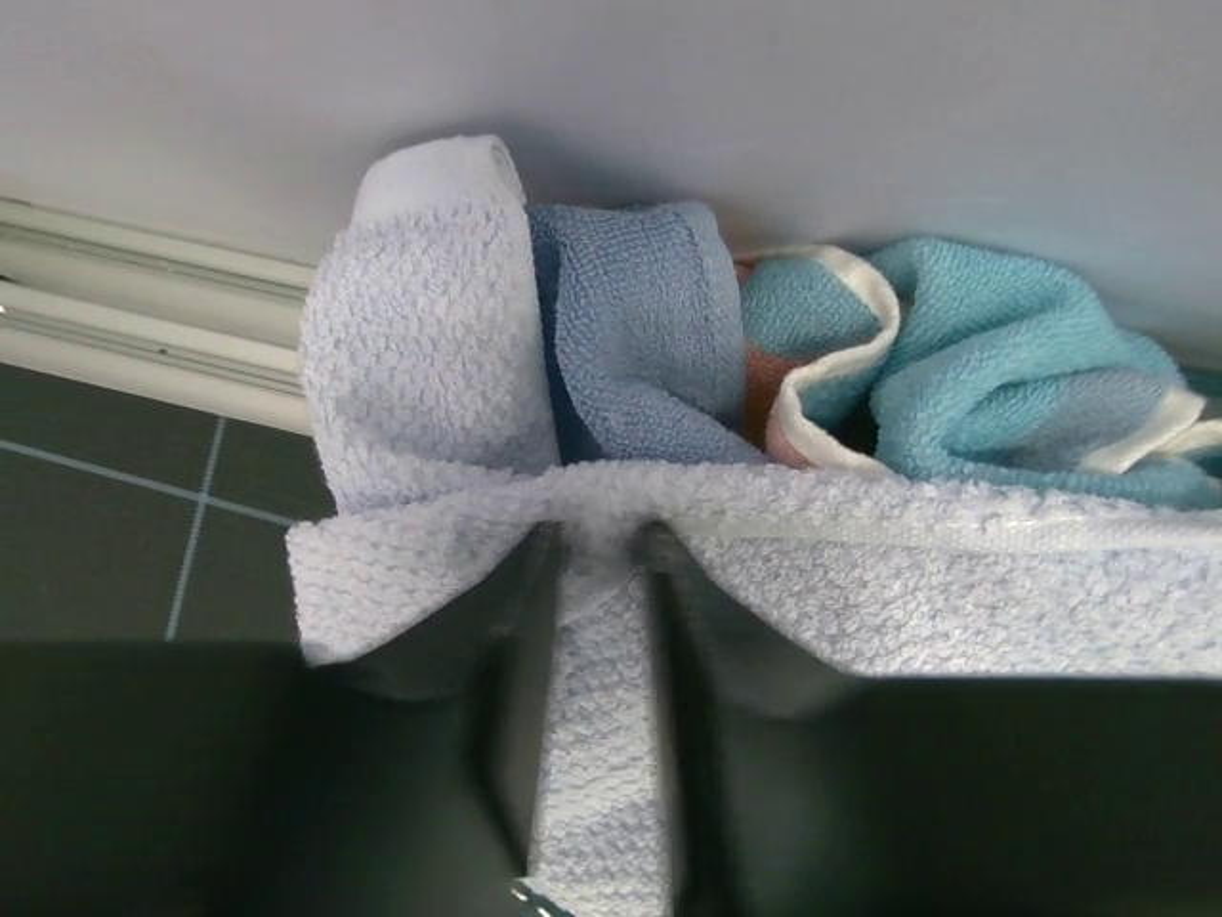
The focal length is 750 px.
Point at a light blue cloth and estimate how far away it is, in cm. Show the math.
Location: (629, 325)
Edges: (632, 209), (661, 460)
Span in the image = sqrt((661 - 632)^2 + (460 - 209)^2) = 253 px
Real span: about 5.0 cm
Depth = focal length * real span / span in the image = 750 * 5.0 / 253 = 14.8 cm
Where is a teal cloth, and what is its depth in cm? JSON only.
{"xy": [993, 363], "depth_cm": 13.2}
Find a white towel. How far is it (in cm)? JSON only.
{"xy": [421, 363], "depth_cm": 14.8}
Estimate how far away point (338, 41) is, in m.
0.12
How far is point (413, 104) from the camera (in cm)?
13.5
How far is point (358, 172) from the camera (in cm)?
17.8
